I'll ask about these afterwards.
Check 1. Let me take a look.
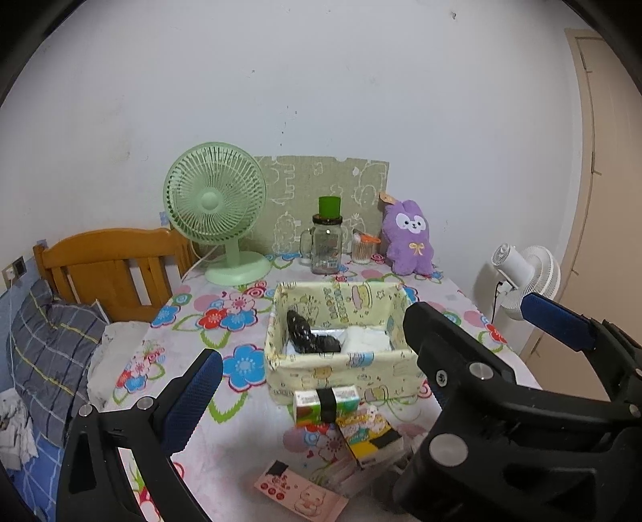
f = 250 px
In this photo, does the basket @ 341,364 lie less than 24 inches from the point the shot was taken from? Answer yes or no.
yes
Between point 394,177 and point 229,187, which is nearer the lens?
Point 229,187, I think.
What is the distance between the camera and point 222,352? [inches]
Maybe 14.4 inches.
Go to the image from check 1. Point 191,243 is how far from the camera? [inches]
25.2 inches.
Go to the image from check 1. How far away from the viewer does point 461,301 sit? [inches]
Looks like 20.6 inches.
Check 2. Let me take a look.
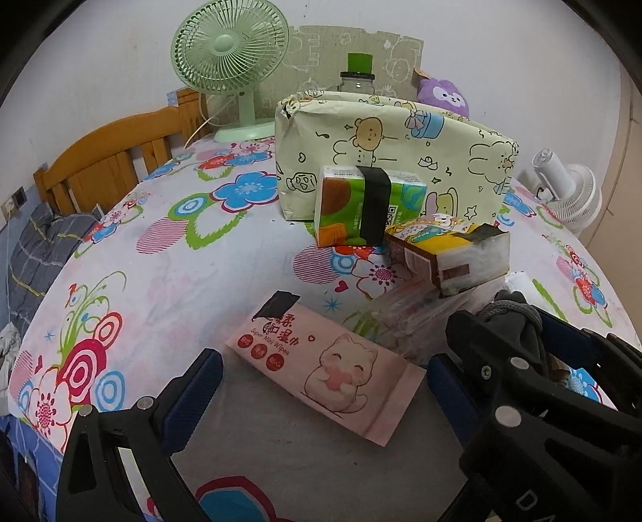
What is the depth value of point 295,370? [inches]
Point 295,370 sits about 4.0 inches away.
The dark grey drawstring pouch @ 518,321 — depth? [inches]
About 3.3 inches from the camera.
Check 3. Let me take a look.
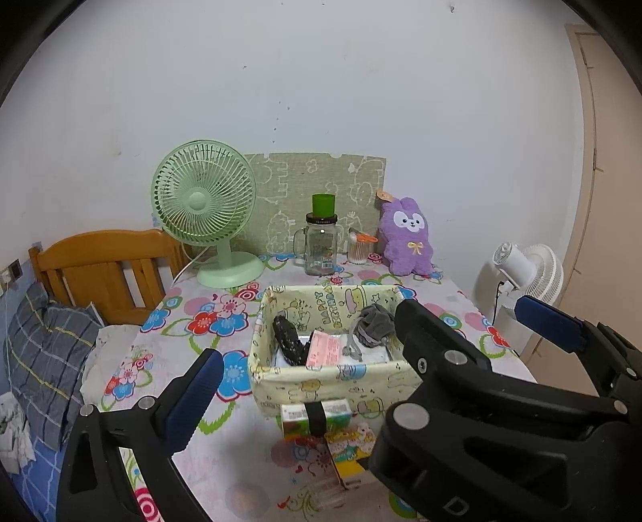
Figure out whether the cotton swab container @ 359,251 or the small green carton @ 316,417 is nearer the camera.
The small green carton.
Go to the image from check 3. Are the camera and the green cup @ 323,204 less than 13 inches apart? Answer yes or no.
no
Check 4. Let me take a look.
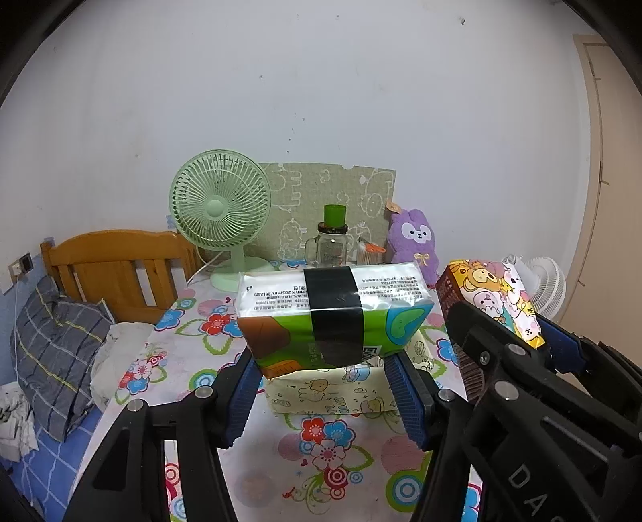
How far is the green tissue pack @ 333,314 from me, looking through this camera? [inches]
It's roughly 3.2 inches from the lens.
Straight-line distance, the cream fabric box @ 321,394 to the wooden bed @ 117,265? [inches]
Best guess: 34.0 inches.
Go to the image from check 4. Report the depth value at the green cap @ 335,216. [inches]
About 21.9 inches.
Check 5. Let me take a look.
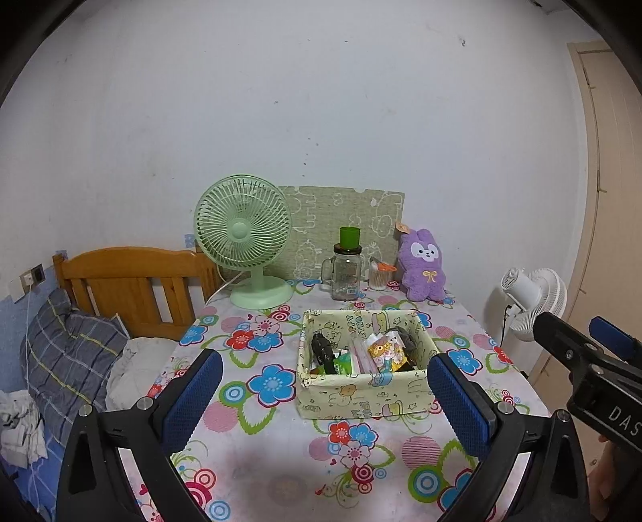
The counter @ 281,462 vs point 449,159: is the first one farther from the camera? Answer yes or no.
no
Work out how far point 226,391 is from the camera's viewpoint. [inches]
Roughly 14.0 inches from the viewpoint.
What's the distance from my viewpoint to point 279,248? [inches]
Around 21.3 inches.
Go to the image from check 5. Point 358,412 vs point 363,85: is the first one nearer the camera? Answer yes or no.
yes
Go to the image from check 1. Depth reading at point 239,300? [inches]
19.8 inches, roughly.
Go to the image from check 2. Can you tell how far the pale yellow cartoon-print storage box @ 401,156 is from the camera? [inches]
It's about 6.0 inches away.
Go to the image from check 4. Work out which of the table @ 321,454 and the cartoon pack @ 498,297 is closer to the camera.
The closer one is the cartoon pack.
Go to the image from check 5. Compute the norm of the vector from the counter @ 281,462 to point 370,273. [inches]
22.3 inches
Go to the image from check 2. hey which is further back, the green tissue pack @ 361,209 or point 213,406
The green tissue pack @ 361,209 lies farther out.
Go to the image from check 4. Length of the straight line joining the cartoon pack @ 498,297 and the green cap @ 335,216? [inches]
I'd say 19.3 inches.
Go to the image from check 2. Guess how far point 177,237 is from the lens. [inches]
It's 7.5 inches away.
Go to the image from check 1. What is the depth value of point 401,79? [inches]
Close to 19.9 inches.
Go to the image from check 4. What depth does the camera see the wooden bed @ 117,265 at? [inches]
Approximately 25.9 inches.
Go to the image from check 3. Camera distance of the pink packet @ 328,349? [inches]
About 12.5 inches from the camera.
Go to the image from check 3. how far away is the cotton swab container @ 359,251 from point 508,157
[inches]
Approximately 26.4 inches.
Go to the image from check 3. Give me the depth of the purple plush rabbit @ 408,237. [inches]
Looks like 23.3 inches.
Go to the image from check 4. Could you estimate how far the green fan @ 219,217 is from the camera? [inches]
The camera is 17.2 inches from the green fan @ 219,217.
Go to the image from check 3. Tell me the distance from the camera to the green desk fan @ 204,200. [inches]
Its depth is about 15.4 inches.
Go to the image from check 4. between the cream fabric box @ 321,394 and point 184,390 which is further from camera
Point 184,390 is farther.
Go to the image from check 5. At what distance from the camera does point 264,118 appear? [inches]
About 22.8 inches.
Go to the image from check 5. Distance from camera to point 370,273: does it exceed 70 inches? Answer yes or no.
no
